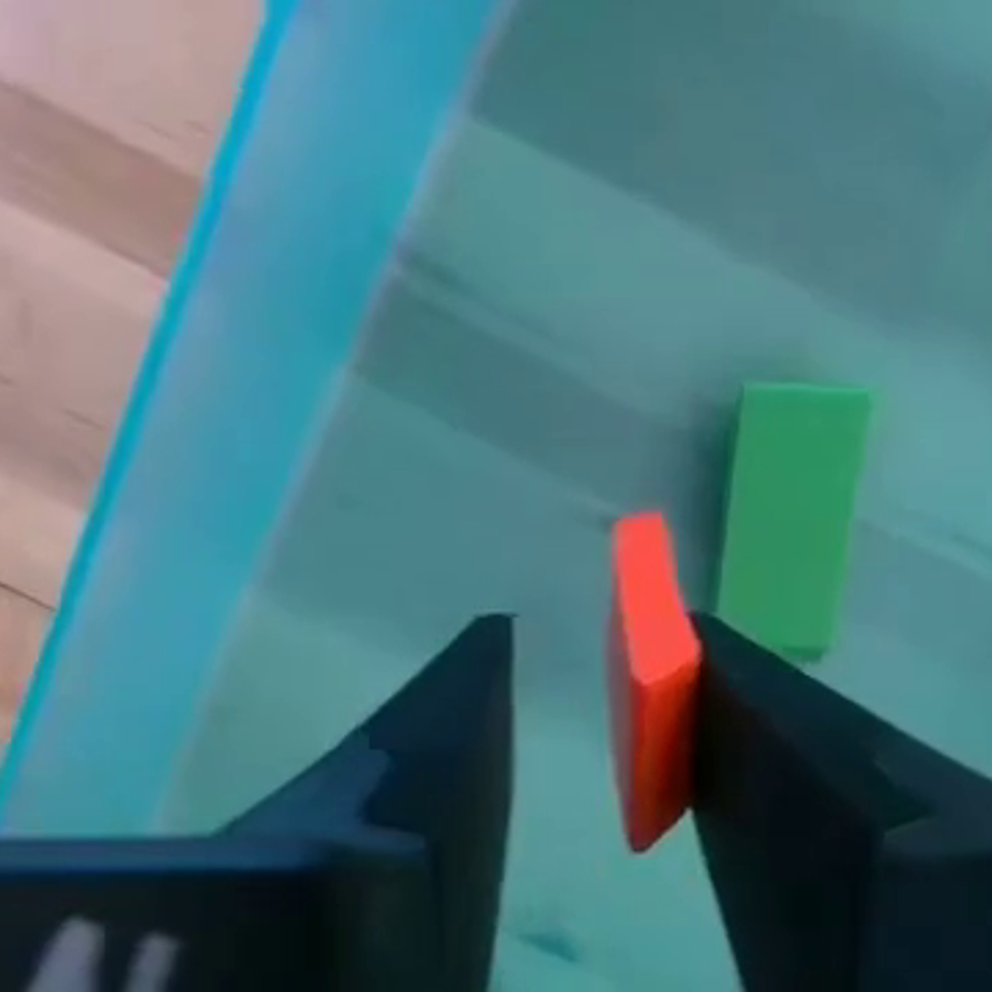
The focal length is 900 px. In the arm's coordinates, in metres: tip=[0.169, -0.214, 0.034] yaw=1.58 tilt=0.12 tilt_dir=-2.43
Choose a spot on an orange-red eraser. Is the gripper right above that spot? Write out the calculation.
Orange-red eraser: pixel (651, 651)
Going straight down, the gripper lands at: (601, 537)
Gap right in the image ≈ 0.004 m
Gap up in the image ≈ 0.007 m (measured in the arm's xy plane; from this camera angle, the point appears below the landing spot)
Image right, in the arm's axes = (cos(yaw), sin(yaw)) = (cos(1.58), sin(1.58)) = (-0.009, 1.000)
Image up, in the arm's axes = (-sin(yaw), cos(yaw)) = (-1.000, -0.009)
Move = gap right × image right + gap up × image up = 0.004 × (-0.009, 1.000) + 0.007 × (-1.000, -0.009) = (-0.007, 0.004) m
New position = tip + move = (0.169, -0.214) + (-0.007, 0.004) = (0.162, -0.210) m
Distance to move = √((-0.007)² + 0.004²) = 0.008 m
Lined up (within 0.02 m)? 0.008 < 0.02, so yes
